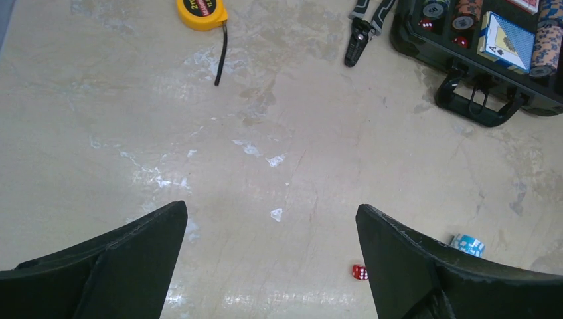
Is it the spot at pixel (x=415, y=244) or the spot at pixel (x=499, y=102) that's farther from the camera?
The spot at pixel (x=499, y=102).
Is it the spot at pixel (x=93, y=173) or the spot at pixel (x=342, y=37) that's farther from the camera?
The spot at pixel (x=342, y=37).
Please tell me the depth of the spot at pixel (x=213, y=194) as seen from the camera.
359 millimetres.
